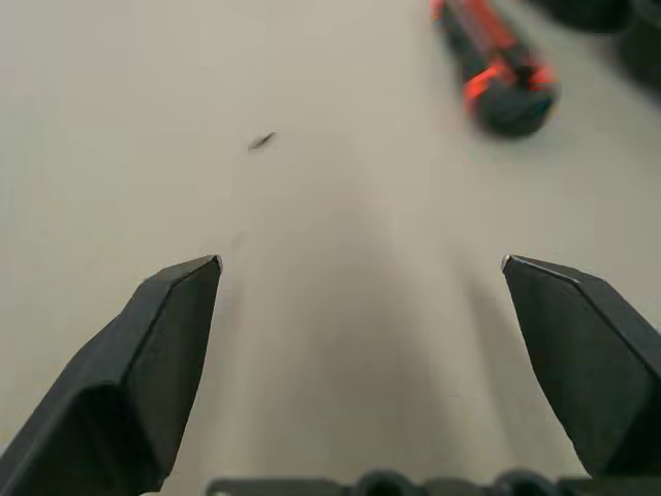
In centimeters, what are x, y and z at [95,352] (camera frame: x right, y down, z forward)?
(-3.5, 1.5, 6.1)

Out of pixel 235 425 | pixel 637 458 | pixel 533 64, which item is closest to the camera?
pixel 637 458

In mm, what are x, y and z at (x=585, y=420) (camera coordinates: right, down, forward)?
(44, 29, 71)

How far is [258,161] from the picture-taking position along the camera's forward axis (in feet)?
0.56

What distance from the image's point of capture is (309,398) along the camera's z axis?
0.11 metres

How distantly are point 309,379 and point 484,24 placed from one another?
0.18m

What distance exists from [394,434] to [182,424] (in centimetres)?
5.8

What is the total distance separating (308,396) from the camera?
0.370ft

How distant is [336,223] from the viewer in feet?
0.50

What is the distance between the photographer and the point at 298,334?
0.12 metres

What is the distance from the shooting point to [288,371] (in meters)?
0.12

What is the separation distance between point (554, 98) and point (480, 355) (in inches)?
4.56

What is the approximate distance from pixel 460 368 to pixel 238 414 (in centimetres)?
6.4

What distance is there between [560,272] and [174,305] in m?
0.07

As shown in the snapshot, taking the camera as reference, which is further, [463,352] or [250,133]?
[250,133]

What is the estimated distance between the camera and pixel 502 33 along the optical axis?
7.32 inches

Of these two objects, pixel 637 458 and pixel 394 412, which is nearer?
pixel 637 458

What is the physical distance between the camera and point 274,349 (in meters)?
0.12

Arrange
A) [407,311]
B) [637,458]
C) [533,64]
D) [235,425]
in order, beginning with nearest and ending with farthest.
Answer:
[637,458] < [235,425] < [407,311] < [533,64]

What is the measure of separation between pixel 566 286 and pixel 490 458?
55 millimetres

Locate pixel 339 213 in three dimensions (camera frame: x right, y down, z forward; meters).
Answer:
(0.003, -0.015, 0.155)

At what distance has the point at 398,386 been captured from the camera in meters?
0.12

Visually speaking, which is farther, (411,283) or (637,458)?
(411,283)
